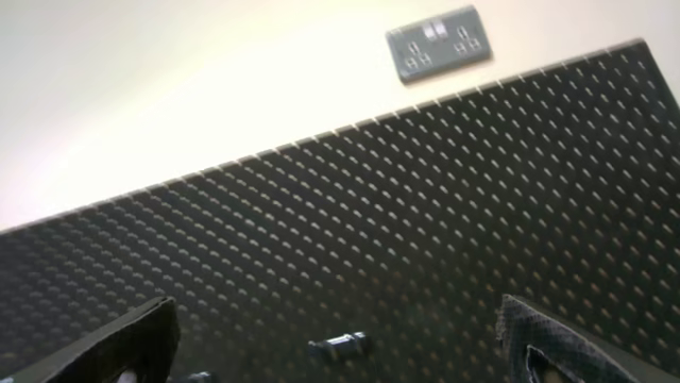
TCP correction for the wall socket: 4.8 inches right and 1.3 inches up
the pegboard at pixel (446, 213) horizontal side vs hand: Right
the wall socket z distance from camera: 17.6 inches
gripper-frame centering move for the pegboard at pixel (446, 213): 4.7 inches right and 5.3 inches down
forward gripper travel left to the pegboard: 10.7 inches
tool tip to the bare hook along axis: 7.3 inches
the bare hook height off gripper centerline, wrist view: 10.0 inches down
